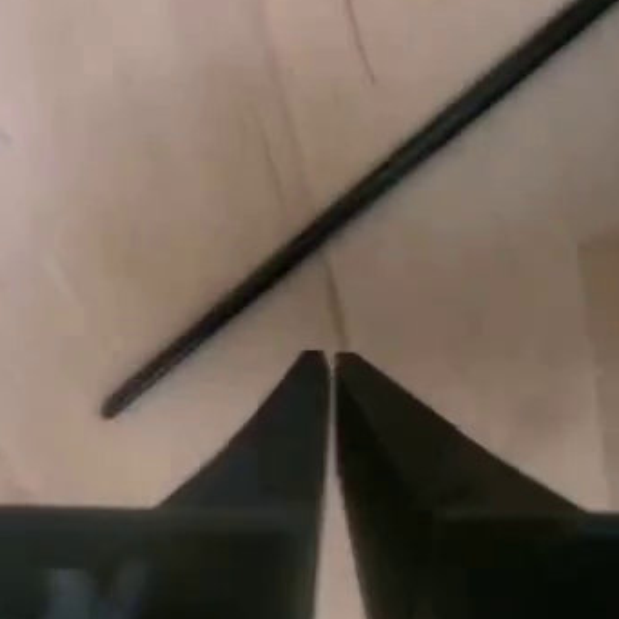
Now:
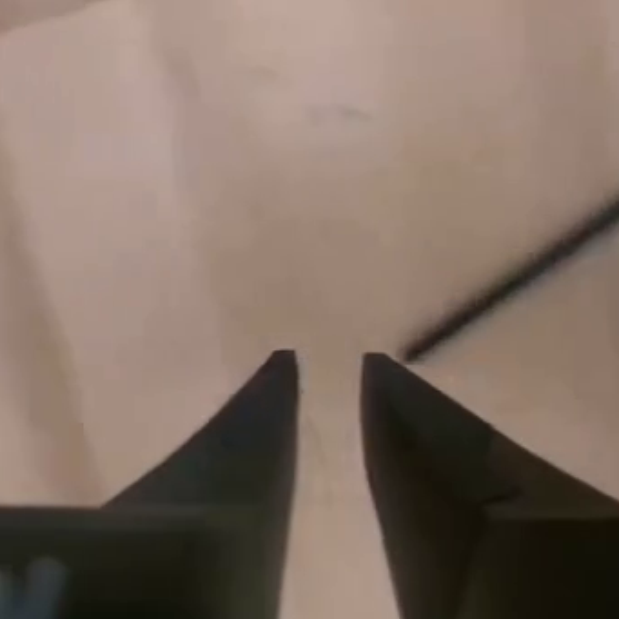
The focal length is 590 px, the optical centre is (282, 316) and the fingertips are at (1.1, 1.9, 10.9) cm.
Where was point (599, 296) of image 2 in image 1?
[316, 321]
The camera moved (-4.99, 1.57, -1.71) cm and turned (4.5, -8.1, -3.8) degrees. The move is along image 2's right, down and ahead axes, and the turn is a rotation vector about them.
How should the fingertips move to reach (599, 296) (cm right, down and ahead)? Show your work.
Match in image 1: (316, 321)
Lens distortion: small
Corrected for the turn = (316, 321) rotated by (-4.5, 8.1, 3.8) degrees = (399, 373)
Parallax in x = 399 - 599 = -200 px
Pixels from centre = 399 - 282 = 117 px
Depth = (focal length * move right - pixels from centre * move ahead) / parallax = (590 * (-4.99) - 117 * (-1.71)) / (-200) = (-2944.1 - (-200.07)) / (-200) = -2744.03 / (-200) = 13.7 cm
Right of the camera = (x - centre x) * depth / focal length = (599 - 282) * 13.7 / 590 = 7.4 cm
Down from the camera = (y - centre y) * depth / focal length = (296 - 316) * 13.7 / 590 = -0.5 cm
From the fingertips = (right, down, depth) - fingertips = (7.4, -0.5, 13.7) - (1.1, 1.9, 10.9) = (6.3, -2.4, 2.8) cm
If I closed now, would that point be between the fingertips? no
